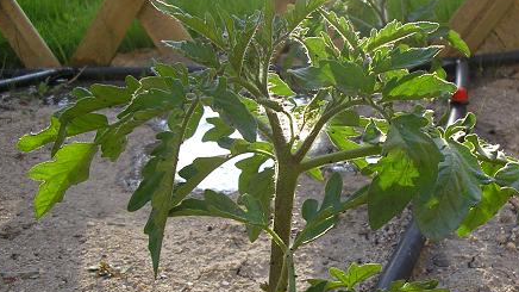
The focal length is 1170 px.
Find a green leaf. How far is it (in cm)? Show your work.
Location: (158, 190)
Edges: (155, 275), (167, 131)
Apparent size = √((167 - 155)² + (275 - 131)²) = 144 px
True size ≈ 6.5 cm
Depth = focal length × true size / apparent size = 1170 × 6.5 / 144 = 52.8 cm
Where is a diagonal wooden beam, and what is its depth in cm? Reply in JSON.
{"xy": [20, 31], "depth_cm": 133.1}
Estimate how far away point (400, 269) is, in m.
0.78
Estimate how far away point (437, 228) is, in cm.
50.9
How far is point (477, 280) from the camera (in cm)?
79.6
